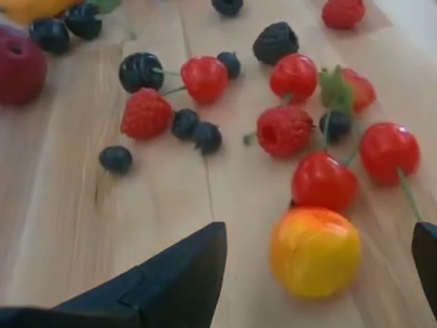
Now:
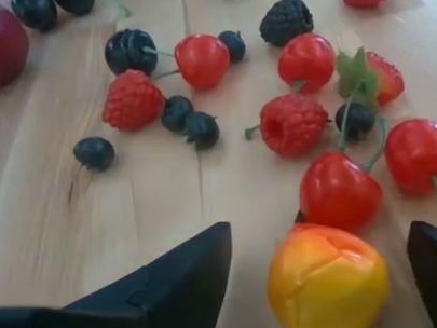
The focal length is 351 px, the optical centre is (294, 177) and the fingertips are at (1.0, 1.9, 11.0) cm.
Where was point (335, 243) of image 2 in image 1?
[320, 219]
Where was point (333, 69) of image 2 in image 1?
[316, 83]
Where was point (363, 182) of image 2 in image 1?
[341, 174]
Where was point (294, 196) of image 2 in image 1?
[286, 188]
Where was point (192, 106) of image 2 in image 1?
[198, 117]
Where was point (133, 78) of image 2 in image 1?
[146, 95]
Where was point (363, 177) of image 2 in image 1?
[341, 170]
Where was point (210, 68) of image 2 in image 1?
[212, 85]
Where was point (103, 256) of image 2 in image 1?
[129, 242]
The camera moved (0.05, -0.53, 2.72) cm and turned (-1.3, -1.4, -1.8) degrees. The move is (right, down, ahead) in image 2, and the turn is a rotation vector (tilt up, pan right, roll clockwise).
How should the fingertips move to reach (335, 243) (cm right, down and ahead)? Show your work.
Same point in image 1: (320, 219)
Lens distortion: small
Without the rotation = (320, 219) rotated by (1.3, 1.4, 1.8) degrees = (327, 212)
Disparity in y = 212 - 243 = -31 px
Pixels from centre = 212 - 177 = 35 px
Depth = (focal length · move down - pixels from centre · move ahead) / disparity = (351 · (-0.53) - 35 · 2.72) / (-31) = (-186.03 - 95.2) / (-31) = -281.23 / (-31) = 9.1 cm
Right of the camera = (x - centre x) · depth / focal length = (335 - 294) · 9.1 / 351 = 1.1 cm
Down from the camera = (y - centre y) · depth / focal length = (243 - 177) · 9.1 / 351 = 1.7 cm
From the fingertips = (right, down, depth) - fingertips = (1.1, 1.7, 9.1) - (1.0, 1.9, 11.0) = (0.1, -0.2, -1.9) cm
Is that point where the fingertips would close? yes
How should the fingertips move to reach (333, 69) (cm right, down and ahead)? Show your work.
Same point in image 1: (316, 83)
Lens distortion: small
Without the rotation = (316, 83) rotated by (1.3, 1.4, 1.8) degrees = (328, 75)
Disparity in y = 75 - 69 = 6 px, too small to triangulate
Estimated depth ≈ 15.0 cm
Right of the camera = (x - centre x) · depth / focal length = (333 - 294) · 15.0 / 351 = 1.7 cm
Down from the camera = (y - centre y) · depth / focal length = (69 - 177) · 15.0 / 351 = -4.6 cm
From the fingertips = (right, down, depth) - fingertips = (1.7, -4.6, 15.0) - (1.0, 1.9, 11.0) = (0.7, -6.5, 4.0) cm
Is that point where the fingertips would close? no
